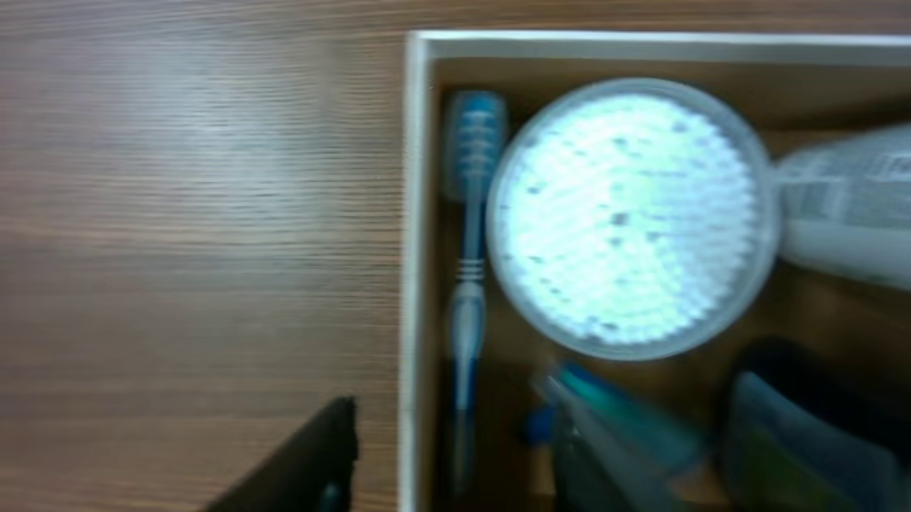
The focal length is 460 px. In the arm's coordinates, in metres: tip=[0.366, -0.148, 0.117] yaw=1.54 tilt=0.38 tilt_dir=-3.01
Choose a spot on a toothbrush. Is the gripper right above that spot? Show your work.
Toothbrush: at (476, 130)
Where the gripper would land: (472, 306)
Offset right in the picture: about 0.003 m
Offset up in the picture: about 0.070 m
Picture right, in the arm's axes = (cos(yaw), sin(yaw)) = (cos(1.54), sin(1.54)) = (0.031, 1.000)
Picture up, in the arm's axes = (-sin(yaw), cos(yaw)) = (-1.000, 0.031)
Move = offset right * picture right + offset up * picture up = 0.003 * (0.031, 1.000) + 0.070 * (-1.000, 0.031) = (-0.070, 0.005) m
New position = tip + move = (0.366, -0.148) + (-0.070, 0.005) = (0.296, -0.143) m
Distance to move = sqrt((-0.070)^2 + 0.005^2) = 0.070 m
Lined up (within 0.02 m)? 0.070 >= 0.02, so no
